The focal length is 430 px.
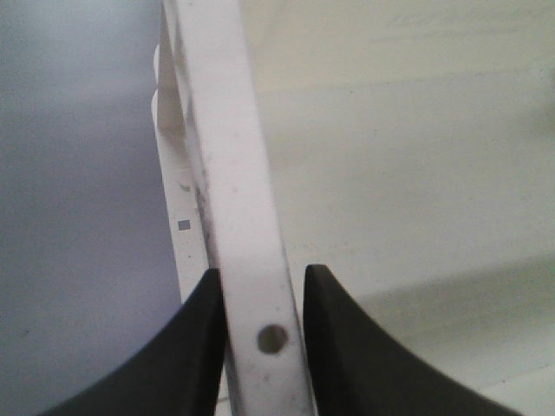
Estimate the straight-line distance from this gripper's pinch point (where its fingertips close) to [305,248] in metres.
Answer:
0.20

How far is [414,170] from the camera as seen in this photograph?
1.154 ft

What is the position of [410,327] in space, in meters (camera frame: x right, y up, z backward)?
(0.109, -0.104, -0.324)

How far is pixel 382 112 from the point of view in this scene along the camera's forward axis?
35.3 centimetres

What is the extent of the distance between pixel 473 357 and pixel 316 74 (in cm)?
24.9

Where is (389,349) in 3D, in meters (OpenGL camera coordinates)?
(0.022, -0.029, -0.077)

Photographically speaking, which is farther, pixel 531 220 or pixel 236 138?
pixel 531 220

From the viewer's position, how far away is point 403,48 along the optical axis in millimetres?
308

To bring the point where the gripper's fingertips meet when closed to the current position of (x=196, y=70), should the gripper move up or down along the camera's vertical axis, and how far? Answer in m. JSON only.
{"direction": "up", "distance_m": 0.058}

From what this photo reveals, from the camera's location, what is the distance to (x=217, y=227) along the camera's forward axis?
0.306ft

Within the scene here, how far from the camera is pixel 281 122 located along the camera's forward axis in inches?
13.02

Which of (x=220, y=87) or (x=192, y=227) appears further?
(x=192, y=227)

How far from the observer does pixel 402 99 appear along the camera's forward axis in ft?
1.18

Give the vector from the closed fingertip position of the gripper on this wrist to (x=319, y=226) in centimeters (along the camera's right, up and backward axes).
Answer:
(4.0, 0.2, -20.2)

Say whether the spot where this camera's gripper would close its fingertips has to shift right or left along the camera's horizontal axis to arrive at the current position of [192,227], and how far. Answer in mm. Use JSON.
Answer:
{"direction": "left", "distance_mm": 55}

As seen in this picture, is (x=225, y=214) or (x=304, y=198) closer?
(x=225, y=214)

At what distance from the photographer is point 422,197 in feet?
1.15

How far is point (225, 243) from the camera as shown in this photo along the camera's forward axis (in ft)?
0.31

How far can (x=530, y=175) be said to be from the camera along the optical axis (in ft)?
1.24

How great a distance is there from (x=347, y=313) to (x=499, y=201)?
12.94 inches

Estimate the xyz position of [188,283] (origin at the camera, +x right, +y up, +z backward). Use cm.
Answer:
(-5.8, -7.0, -31.7)

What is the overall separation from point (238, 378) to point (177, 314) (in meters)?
0.02

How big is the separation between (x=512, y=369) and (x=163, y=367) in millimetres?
355

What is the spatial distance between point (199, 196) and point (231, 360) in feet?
0.13

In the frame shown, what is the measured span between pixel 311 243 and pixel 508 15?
0.21m
